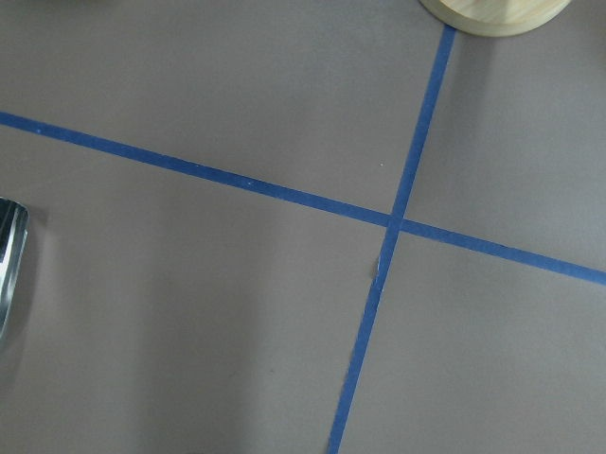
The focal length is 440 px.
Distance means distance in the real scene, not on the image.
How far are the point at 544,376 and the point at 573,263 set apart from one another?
0.093 meters

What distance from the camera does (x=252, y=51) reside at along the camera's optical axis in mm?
339

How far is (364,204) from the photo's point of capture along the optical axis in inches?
13.50

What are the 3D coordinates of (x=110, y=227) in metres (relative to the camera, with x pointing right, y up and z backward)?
(-0.152, -0.001, -0.343)

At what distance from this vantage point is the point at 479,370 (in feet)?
1.138

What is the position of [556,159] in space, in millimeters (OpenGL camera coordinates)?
(197, 52, -342)

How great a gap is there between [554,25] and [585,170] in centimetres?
11.6

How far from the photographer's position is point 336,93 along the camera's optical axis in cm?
34.0

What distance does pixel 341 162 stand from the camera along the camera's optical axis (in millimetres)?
342

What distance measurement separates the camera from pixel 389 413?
348 mm

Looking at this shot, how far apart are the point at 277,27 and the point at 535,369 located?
1.104 ft

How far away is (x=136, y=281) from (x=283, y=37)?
222 millimetres

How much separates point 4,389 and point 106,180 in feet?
0.612

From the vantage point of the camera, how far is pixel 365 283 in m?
0.345

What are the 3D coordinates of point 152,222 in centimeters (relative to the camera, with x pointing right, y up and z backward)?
(-11.9, 0.2, -34.3)

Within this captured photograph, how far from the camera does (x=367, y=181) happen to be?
0.342 m

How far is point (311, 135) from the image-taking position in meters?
0.341

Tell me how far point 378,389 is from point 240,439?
0.384 feet
